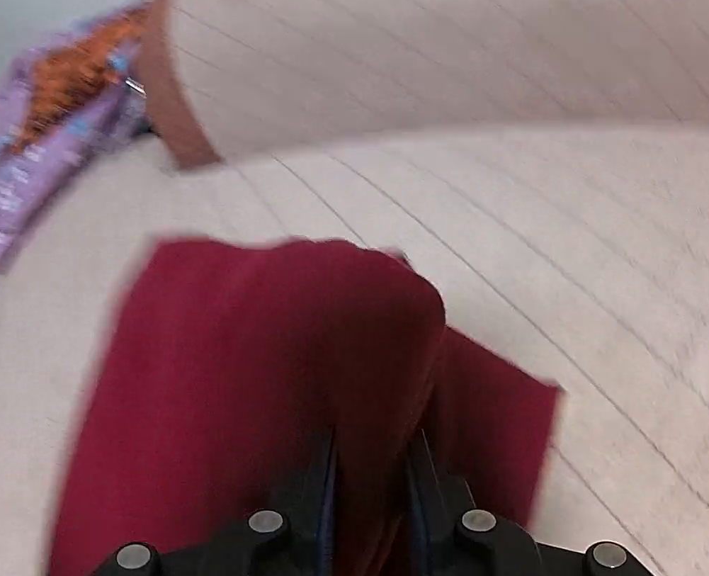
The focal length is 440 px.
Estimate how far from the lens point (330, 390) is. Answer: 0.105 m
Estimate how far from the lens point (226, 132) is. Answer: 0.412 m
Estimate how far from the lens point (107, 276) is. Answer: 0.335 m
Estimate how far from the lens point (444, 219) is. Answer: 0.244 m
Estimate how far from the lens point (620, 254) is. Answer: 0.194 m
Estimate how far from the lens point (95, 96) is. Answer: 0.438 m
